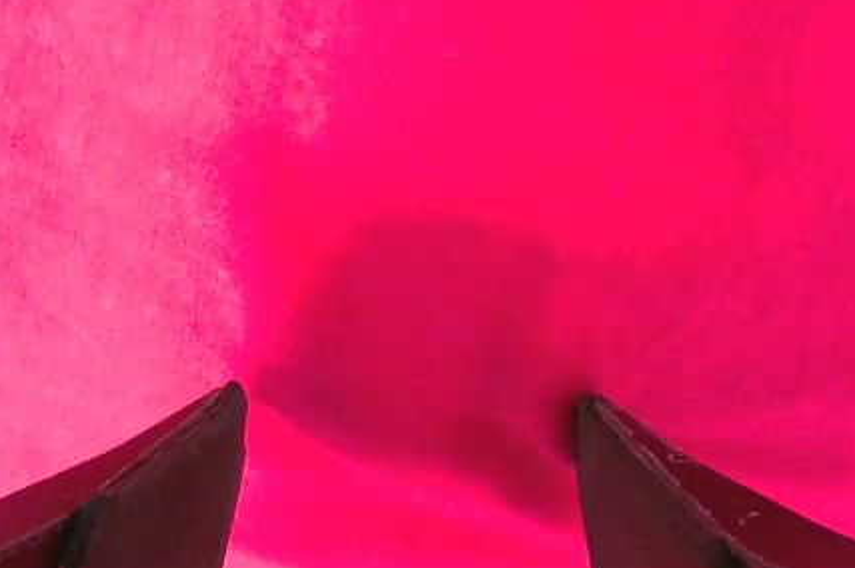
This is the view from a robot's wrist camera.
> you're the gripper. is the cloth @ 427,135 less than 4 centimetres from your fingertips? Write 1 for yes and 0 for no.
0
